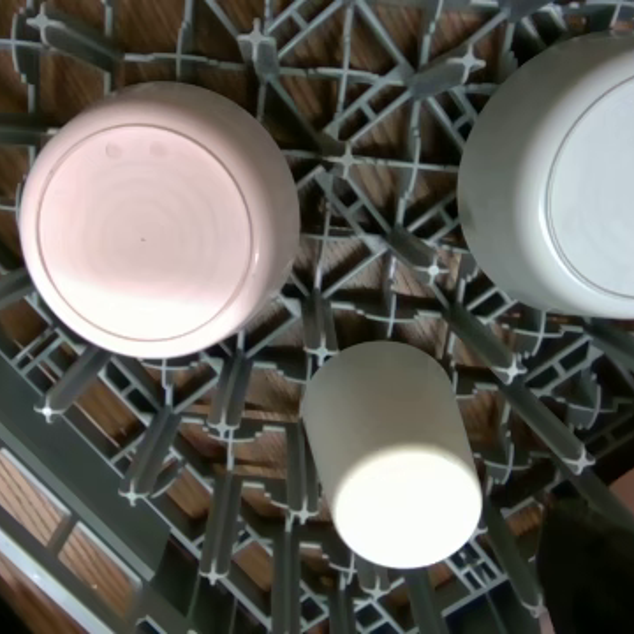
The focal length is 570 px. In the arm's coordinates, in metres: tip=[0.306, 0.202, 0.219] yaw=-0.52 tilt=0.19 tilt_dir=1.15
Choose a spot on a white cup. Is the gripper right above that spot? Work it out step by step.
White cup: at (384, 430)
Spot straight below the gripper: (273, 308)
Offset right in the picture ≈ 0.043 m
Offset up in the picture ≈ -0.040 m
Picture right, in the arm's axes = (cos(yaw), sin(yaw)) = (cos(-0.52), sin(-0.52)) = (0.868, -0.497)
Picture up, in the arm's axes = (-sin(yaw), cos(yaw)) = (0.497, 0.868)
Move = offset right * picture right + offset up * picture up = 0.043 * (0.868, -0.497) + (-0.040) * (0.497, 0.868) = (0.017, -0.056) m
Goal = tip + move = (0.306, 0.202) + (0.017, -0.056) = (0.323, 0.146) m
Length of the move = sqrt(0.017^2 + (-0.056)^2) = 0.059 m
Lined up (within 0.02 m)? 0.059 >= 0.02, so no
